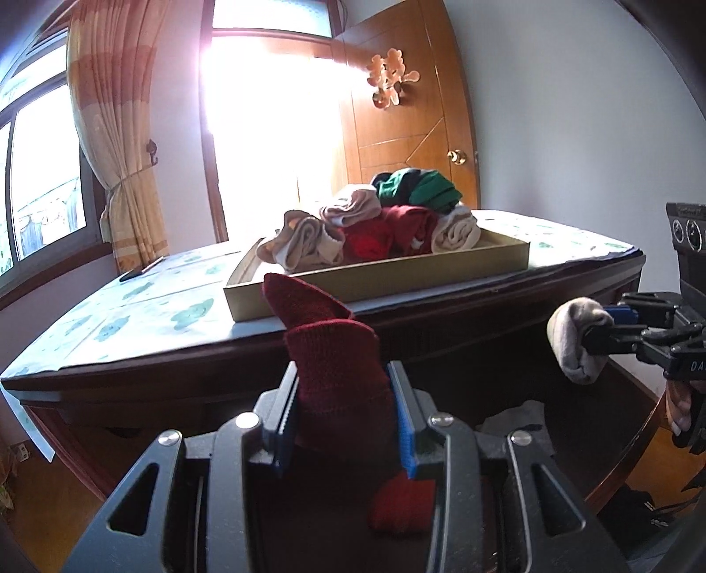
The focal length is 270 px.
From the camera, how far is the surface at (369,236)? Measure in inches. 11.0 in
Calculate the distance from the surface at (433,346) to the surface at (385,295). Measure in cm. 5.6 cm
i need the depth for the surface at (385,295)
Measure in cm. 21.6 cm
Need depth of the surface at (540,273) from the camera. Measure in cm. 24.1 cm
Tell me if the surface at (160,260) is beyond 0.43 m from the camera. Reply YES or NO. YES
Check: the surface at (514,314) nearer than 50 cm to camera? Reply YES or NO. YES
